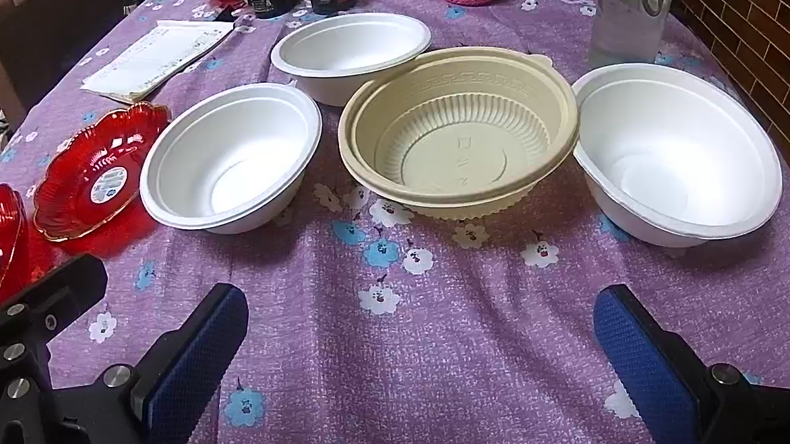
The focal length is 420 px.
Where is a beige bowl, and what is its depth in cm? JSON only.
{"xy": [455, 135], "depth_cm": 29.5}
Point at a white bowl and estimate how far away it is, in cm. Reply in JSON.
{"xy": [226, 166], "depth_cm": 29.1}
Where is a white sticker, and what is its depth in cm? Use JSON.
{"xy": [106, 186], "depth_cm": 29.0}
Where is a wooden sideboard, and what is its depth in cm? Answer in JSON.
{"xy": [751, 11], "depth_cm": 69.0}
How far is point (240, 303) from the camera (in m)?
0.103
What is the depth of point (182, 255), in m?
0.237
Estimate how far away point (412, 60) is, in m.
0.289
